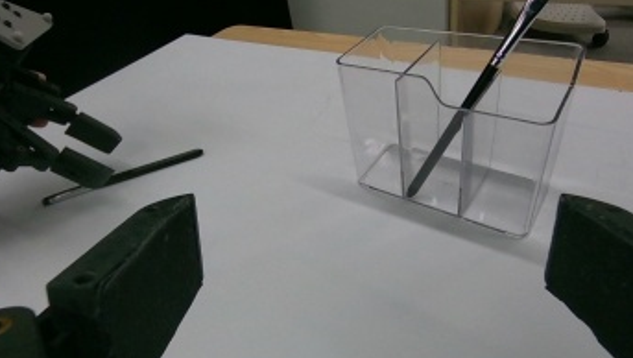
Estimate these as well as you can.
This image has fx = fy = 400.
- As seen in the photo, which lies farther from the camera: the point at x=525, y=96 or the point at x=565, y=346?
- the point at x=525, y=96
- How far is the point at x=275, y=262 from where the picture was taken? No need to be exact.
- 27 centimetres
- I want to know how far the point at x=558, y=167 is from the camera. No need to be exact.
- 28 centimetres
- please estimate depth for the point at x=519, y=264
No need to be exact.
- 23 centimetres
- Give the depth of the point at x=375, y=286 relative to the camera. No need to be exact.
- 24 centimetres
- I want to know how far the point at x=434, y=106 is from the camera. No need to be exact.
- 22 centimetres
